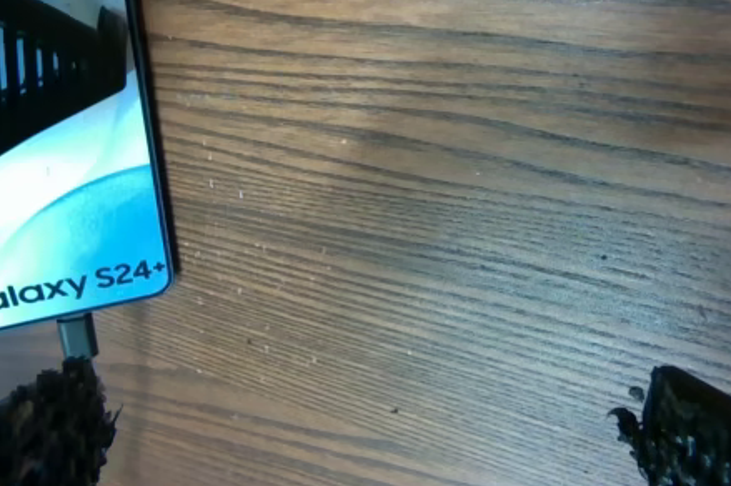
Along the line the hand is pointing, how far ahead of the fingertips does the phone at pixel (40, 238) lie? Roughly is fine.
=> about 10 centimetres
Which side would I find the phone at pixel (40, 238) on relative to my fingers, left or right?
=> left
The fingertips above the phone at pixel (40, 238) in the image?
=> no
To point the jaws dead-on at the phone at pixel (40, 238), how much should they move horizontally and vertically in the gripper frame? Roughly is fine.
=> 13 centimetres to the left and 3 centimetres down
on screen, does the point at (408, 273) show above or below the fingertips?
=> above
